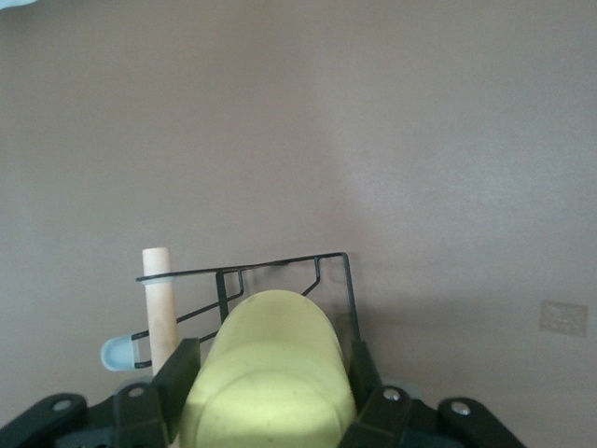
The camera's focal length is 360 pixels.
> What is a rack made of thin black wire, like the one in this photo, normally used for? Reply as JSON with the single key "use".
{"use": "holding or drying household items"}
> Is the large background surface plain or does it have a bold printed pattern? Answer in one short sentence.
It is a plain greyish-beige surface with no bold printed pattern.
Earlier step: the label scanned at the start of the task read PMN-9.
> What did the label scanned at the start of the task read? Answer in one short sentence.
The label read PMN-9.
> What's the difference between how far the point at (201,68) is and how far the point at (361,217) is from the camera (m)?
Roughly 0.07 m.
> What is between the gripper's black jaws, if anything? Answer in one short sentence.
A rounded yellow-green object is between the jaws.
